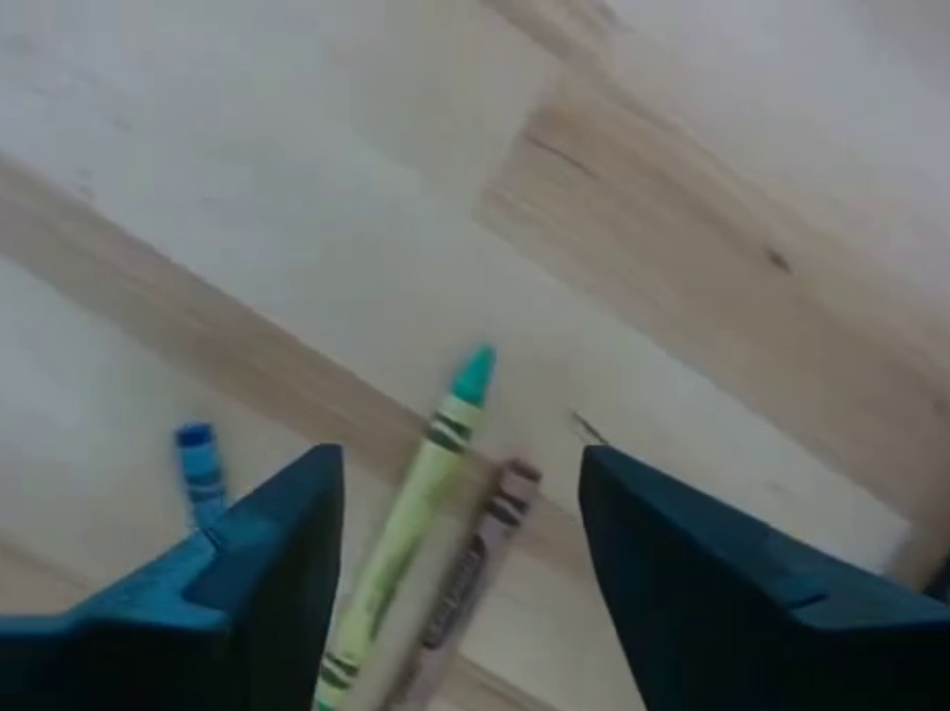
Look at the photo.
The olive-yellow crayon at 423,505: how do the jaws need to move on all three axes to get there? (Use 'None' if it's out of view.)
Left by 1.0 cm, down by 3.0 cm, forward by 4.1 cm
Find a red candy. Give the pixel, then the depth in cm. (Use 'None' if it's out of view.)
None
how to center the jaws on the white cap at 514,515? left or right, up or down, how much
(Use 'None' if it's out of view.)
None
